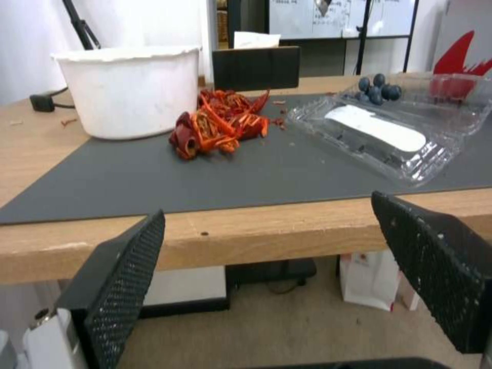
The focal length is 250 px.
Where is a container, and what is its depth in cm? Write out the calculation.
Position in the image: (132, 93)
Opposite edges: (72, 95), (197, 90)
Apparent span = sqrt((197 - 72)^2 + (95 - 90)^2) = 125 px
Real span: about 18.6 cm
Depth = focal length * real span / apparent span = 250 * 18.6 / 125 = 37.2 cm
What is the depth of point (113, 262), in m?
0.079
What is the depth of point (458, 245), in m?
0.077
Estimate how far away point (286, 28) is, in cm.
236.2
